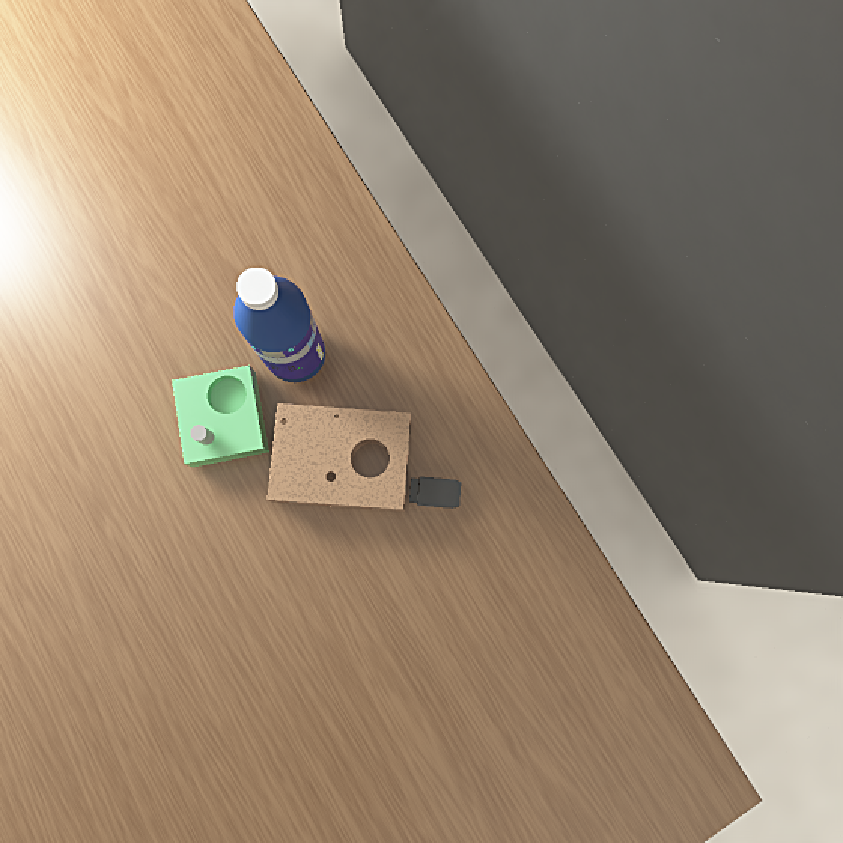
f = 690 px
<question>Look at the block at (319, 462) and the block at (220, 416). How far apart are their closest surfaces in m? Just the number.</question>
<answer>0.009</answer>
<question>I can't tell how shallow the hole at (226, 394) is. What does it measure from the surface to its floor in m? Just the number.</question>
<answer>0.012</answer>
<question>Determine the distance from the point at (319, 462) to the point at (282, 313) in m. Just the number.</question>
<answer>0.167</answer>
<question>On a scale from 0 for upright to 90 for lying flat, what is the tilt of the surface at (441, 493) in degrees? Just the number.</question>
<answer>90</answer>
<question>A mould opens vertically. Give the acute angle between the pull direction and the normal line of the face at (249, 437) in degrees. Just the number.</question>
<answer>0</answer>
